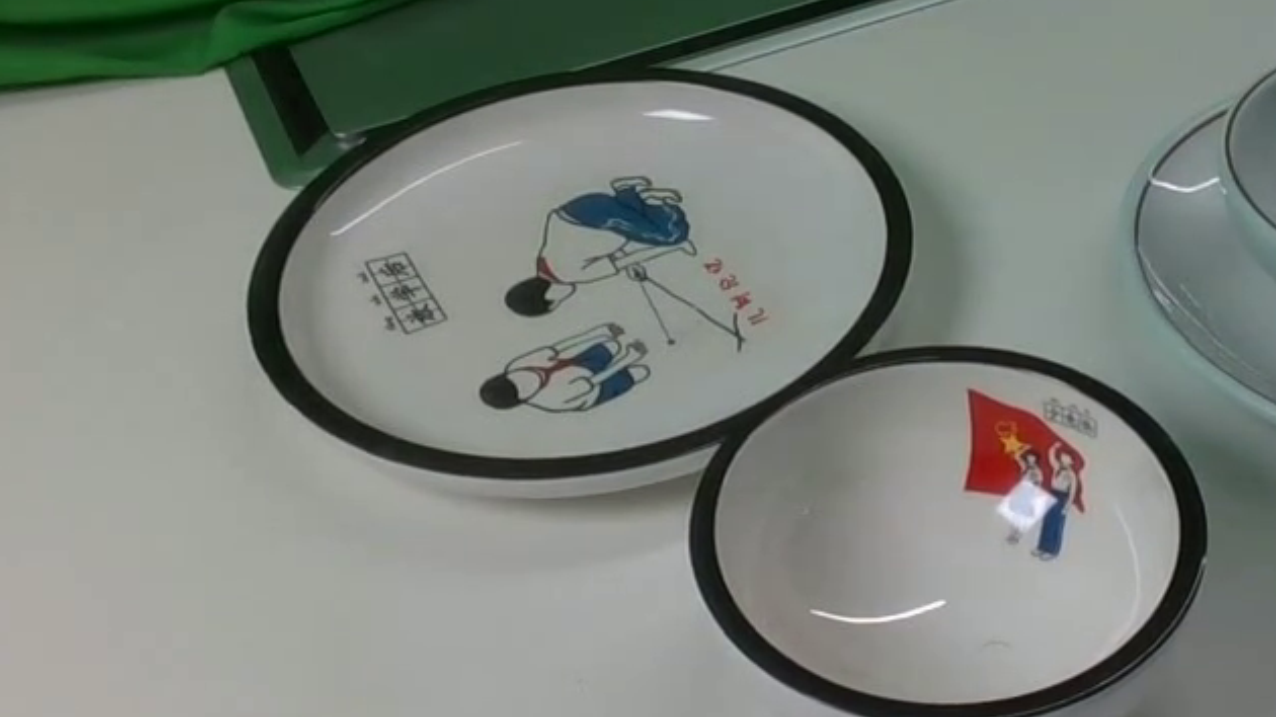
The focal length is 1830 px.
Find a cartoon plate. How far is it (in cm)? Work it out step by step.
Position in the image: (602, 252)
Endpoints: (250, 315), (908, 256)
Size in the image = sqrt((908 - 250)**2 + (315 - 256)**2) = 661 px
Real size ~ 18.9 cm
Distance from the camera = focal length * real size / size in the image = 1830 * 18.9 / 661 = 52.3 cm
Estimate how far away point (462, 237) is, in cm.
57.0
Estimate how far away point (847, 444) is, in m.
0.450
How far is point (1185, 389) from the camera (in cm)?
51.9
